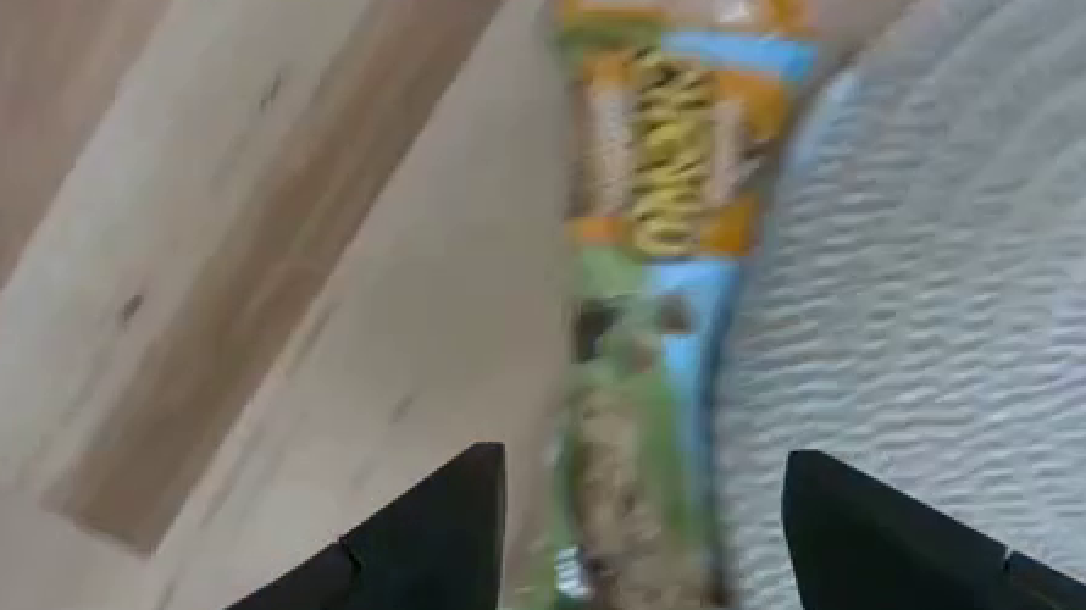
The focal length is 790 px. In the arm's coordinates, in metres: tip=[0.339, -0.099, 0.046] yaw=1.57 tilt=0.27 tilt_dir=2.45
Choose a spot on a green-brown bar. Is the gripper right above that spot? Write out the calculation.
Green-brown bar: at (643, 345)
Where the gripper would land: (621, 440)
Error right in the image ≈ 0.004 m
Error up in the image ≈ 0.017 m
Image right, in the arm's axes = (cos(yaw), sin(yaw)) = (cos(1.57), sin(1.57)) = (0.001, 1.000)
Image up, in the arm's axes = (-sin(yaw), cos(yaw)) = (-1.000, 0.001)
Move = error right * image right + error up * image up = 0.004 * (0.001, 1.000) + 0.017 * (-1.000, 0.001) = (-0.017, 0.004) m
Target = tip + move = (0.339, -0.099) + (-0.017, 0.004) = (0.322, -0.095) m
Distance to move = sqrt((-0.017)^2 + 0.004^2) = 0.017 m
Lined up (within 0.02 m)? 0.017 < 0.02, so yes
